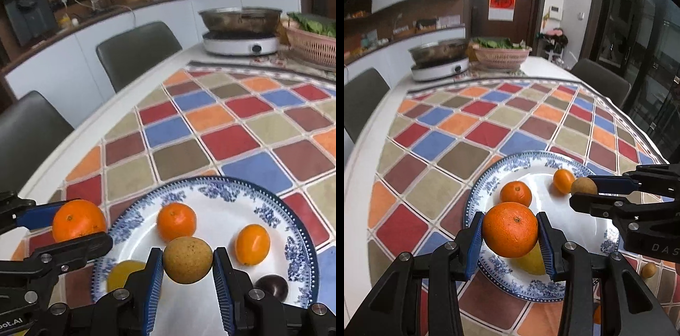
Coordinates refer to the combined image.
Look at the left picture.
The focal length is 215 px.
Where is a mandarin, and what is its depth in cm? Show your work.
Pixel: (176, 221)
Opposite edges: (156, 226), (196, 216)
Size in pixels = √((196 − 156)² + (226 − 216)²) = 41 px
Actual size ≈ 3.9 cm
Depth = focal length × actual size ÷ size in pixels = 215 × 3.9 ÷ 41 = 20.5 cm
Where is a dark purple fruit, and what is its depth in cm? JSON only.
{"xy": [271, 286], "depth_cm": 15.0}
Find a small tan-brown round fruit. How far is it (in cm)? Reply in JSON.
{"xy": [188, 260], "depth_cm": 10.7}
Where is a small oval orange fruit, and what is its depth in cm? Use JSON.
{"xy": [252, 243], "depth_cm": 17.3}
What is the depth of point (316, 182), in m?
0.226
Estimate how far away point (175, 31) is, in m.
1.221
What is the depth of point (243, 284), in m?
0.084
